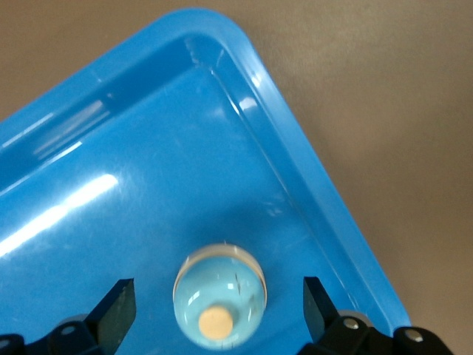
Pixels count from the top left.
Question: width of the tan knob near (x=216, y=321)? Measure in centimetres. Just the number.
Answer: 2.0

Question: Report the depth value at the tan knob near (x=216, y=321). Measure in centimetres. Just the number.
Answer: 17.1

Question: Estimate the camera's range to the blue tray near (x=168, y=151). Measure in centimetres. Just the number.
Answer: 19.2

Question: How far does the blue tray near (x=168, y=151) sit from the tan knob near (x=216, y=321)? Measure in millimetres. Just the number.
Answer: 112

